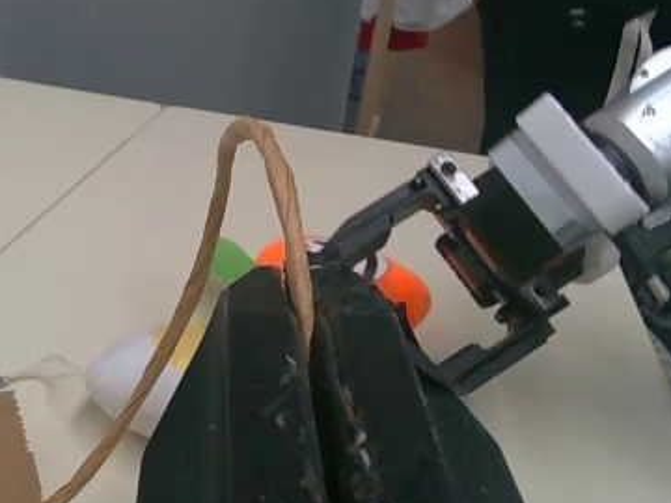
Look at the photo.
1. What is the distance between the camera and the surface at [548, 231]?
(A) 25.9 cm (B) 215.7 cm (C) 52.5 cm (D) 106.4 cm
A
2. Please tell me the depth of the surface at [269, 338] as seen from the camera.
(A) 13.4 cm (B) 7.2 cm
B
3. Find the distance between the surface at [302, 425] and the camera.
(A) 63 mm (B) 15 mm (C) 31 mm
A
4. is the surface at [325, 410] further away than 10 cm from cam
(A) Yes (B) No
B
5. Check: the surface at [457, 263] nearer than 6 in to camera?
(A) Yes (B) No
B
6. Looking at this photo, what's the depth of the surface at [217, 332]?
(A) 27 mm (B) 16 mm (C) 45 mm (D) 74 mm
D
